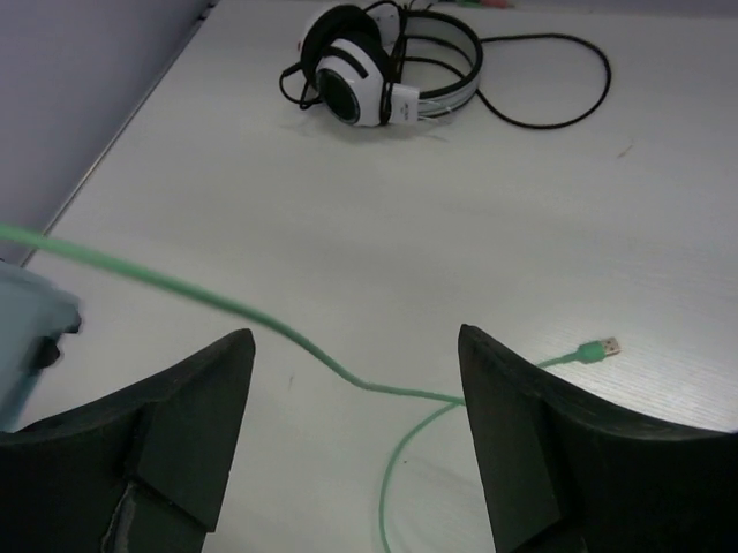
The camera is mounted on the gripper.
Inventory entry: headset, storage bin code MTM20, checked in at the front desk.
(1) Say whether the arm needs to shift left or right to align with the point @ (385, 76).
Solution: right
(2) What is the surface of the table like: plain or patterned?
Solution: Plain and pale
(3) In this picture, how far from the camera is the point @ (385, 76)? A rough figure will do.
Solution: 46 cm
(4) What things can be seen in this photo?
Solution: There are headphones with a black cord, a green USB cable, a pale blue-grey object at the left edge and two dark gripper fingers on or above a pale table.
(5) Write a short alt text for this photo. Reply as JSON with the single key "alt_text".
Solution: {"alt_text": "A robot gripper over a pale table with a green USB cable and a pair of black-and-white headphones"}
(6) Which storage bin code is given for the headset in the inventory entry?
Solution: The storage bin code for the headset is MTM20.
